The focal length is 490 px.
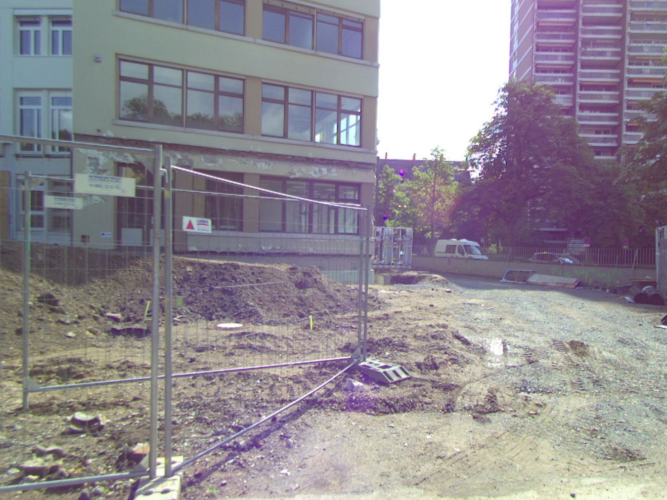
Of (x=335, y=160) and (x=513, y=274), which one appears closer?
(x=335, y=160)

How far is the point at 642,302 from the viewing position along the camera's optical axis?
14.5 metres

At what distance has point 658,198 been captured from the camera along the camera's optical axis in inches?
1988

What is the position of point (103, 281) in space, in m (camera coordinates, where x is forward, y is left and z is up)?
(10.04, 4.54, -0.60)

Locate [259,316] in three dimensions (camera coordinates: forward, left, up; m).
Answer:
(9.47, 1.40, -1.24)

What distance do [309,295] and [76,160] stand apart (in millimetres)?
13205

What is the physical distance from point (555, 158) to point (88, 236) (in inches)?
1047

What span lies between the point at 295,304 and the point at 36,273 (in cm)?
507

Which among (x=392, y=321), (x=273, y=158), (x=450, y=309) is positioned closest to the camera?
(x=392, y=321)

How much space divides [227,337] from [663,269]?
1508cm

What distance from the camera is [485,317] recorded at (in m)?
11.6

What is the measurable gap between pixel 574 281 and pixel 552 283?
3.75ft

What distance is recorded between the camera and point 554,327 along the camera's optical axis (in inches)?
397

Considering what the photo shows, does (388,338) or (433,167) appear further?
(433,167)

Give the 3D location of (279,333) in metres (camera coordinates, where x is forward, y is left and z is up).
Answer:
(8.52, 0.92, -1.39)

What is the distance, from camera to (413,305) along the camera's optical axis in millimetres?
13662

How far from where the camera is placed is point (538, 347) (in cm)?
820

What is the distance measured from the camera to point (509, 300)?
50.9ft

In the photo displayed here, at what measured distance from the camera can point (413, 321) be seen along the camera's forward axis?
397 inches

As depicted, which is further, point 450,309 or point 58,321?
point 450,309

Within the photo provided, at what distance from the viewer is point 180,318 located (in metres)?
9.54

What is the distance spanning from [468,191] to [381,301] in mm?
21527

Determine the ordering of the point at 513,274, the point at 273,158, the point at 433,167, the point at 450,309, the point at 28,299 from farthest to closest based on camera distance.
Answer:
1. the point at 433,167
2. the point at 513,274
3. the point at 273,158
4. the point at 450,309
5. the point at 28,299
